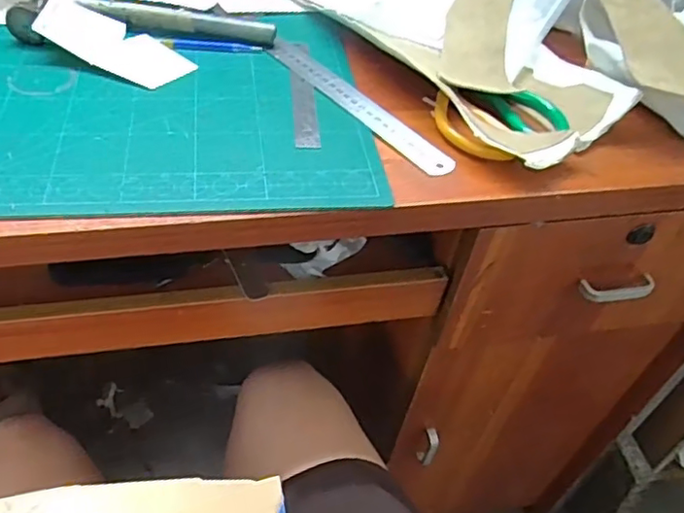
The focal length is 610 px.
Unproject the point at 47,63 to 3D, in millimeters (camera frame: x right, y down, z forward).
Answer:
(-255, -167, 511)

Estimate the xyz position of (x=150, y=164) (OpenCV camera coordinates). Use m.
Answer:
(-0.140, -0.067, 0.436)

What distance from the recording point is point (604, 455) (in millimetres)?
844

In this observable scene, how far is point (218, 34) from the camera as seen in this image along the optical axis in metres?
0.566

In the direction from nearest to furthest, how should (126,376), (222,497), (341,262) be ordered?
(222,497) < (341,262) < (126,376)

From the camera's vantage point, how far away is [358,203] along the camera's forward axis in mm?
437

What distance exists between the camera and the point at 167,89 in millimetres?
506

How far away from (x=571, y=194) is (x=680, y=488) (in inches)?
35.58

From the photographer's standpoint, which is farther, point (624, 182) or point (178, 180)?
point (624, 182)

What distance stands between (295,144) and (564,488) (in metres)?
0.710

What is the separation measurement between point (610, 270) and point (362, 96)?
270 mm

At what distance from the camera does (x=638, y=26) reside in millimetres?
557

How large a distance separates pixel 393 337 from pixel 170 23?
1.303 feet

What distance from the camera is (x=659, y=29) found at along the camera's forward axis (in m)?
0.552

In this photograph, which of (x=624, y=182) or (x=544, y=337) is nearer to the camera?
(x=624, y=182)

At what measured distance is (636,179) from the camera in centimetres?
48.9

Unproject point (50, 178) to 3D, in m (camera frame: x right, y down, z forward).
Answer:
(-0.205, -0.055, 0.414)

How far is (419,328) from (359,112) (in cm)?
23.2

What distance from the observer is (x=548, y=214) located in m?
0.478

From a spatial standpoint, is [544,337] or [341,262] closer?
[341,262]

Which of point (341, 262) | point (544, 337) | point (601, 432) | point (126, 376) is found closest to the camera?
point (341, 262)

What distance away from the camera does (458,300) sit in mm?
543

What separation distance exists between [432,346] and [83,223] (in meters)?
0.350
